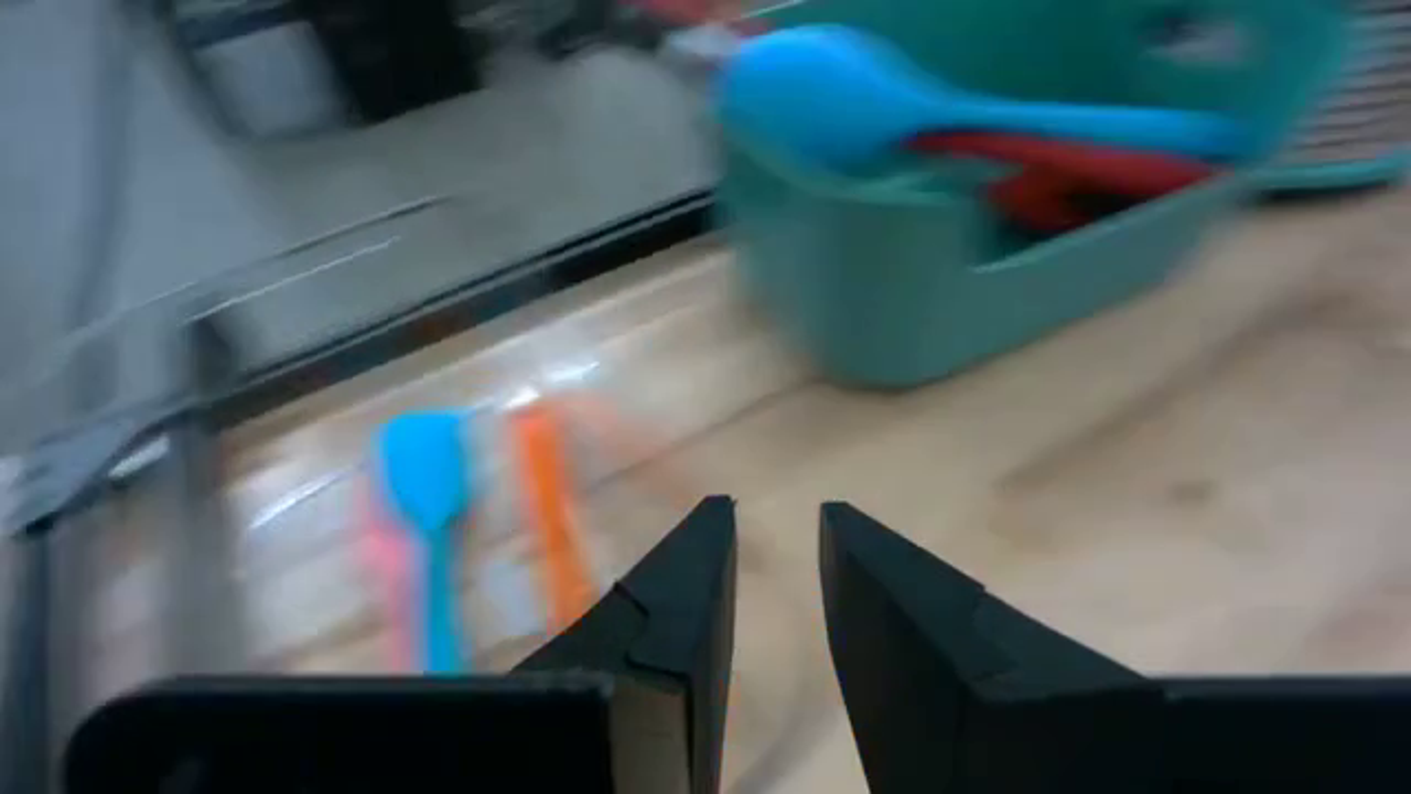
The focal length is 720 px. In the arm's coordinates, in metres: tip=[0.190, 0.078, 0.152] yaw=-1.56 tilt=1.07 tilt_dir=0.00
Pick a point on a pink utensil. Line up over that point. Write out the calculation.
Pink utensil: pixel (397, 587)
Spot straight below the gripper: below the picture
Gap right in the picture ~ -0.139 m
Gap up in the picture ~ 0.080 m
Picture right, in the arm's axes = (cos(yaw), sin(yaw)) = (cos(-1.56), sin(-1.56)) = (0.011, -1.000)
Picture up, in the arm's axes = (-sin(yaw), cos(yaw)) = (1.000, 0.011)
Move = gap right * picture right + gap up * picture up = -0.139 * (0.011, -1.000) + 0.080 * (1.000, 0.011) = (0.078, 0.140) m
Target = tip + move = (0.190, 0.078) + (0.078, 0.140) = (0.268, 0.218) m
Distance to move = sqrt(0.078**2 + 0.140**2) = 0.160 m
Lined up to begin with (within 0.02 m)? 0.160 >= 0.02, so no
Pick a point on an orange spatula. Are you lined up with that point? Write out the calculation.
Orange spatula: pixel (543, 490)
Spot straight below the gripper: below the picture
Gap right in the picture ~ -0.085 m
Gap up in the picture ~ 0.124 m
Picture right, in the arm's axes = (cos(yaw), sin(yaw)) = (cos(-1.56), sin(-1.56)) = (0.011, -1.000)
Picture up, in the arm's axes = (-sin(yaw), cos(yaw)) = (1.000, 0.011)
Move = gap right * picture right + gap up * picture up = -0.085 * (0.011, -1.000) + 0.124 * (1.000, 0.011) = (0.123, 0.086) m
Target = tip + move = (0.190, 0.078) + (0.123, 0.086) = (0.313, 0.164) m
Distance to move = sqrt(0.123**2 + 0.086**2) = 0.150 m
Lined up (within 0.02 m)? 0.150 >= 0.02, so no
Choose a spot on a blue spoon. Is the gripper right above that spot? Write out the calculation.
Blue spoon: pixel (419, 468)
Spot straight below the gripper: below the picture
Gap right in the picture ~ -0.140 m
Gap up in the picture ~ 0.131 m
Picture right, in the arm's axes = (cos(yaw), sin(yaw)) = (cos(-1.56), sin(-1.56)) = (0.011, -1.000)
Picture up, in the arm's axes = (-sin(yaw), cos(yaw)) = (1.000, 0.011)
Move = gap right * picture right + gap up * picture up = -0.140 * (0.011, -1.000) + 0.131 * (1.000, 0.011) = (0.129, 0.141) m
Target = tip + move = (0.190, 0.078) + (0.129, 0.141) = (0.319, 0.219) m
Distance to move = sqrt(0.129**2 + 0.141**2) = 0.191 m
Lined up (within 0.02 m)? 0.191 >= 0.02, so no
